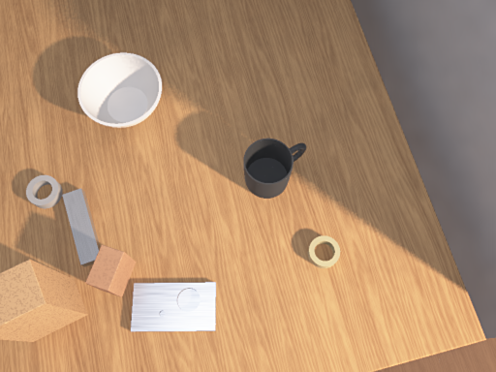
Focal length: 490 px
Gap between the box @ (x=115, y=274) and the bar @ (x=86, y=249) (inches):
0.6 inches
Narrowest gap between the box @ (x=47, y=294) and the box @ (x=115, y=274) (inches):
1.2 inches
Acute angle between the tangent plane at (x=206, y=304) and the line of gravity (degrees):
90°
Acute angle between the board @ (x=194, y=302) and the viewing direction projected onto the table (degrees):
89°
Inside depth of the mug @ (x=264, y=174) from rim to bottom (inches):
2.8 inches
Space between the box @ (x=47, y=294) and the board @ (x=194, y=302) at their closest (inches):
2.7 inches
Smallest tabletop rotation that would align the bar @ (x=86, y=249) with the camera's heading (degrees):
21°
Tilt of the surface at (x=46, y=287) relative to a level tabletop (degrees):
90°
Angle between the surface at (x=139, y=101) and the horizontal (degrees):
0°
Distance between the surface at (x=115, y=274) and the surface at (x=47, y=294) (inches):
4.0 inches
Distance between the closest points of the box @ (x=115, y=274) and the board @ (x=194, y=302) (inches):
0.5 inches
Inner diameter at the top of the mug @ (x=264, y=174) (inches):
2.9 inches
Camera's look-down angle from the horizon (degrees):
71°
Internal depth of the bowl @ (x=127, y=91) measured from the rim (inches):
2.1 inches
